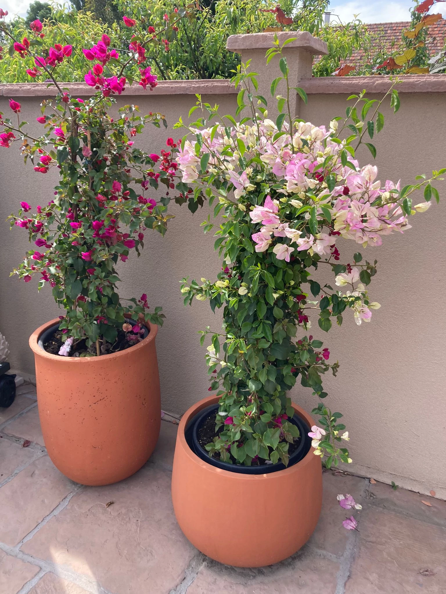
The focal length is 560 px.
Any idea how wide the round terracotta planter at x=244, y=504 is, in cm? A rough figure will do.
44
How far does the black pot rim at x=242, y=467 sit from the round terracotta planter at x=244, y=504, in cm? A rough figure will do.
10
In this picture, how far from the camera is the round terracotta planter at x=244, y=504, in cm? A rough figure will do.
162
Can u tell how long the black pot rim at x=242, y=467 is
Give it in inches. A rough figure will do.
15
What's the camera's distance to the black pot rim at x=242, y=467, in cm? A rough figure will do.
165
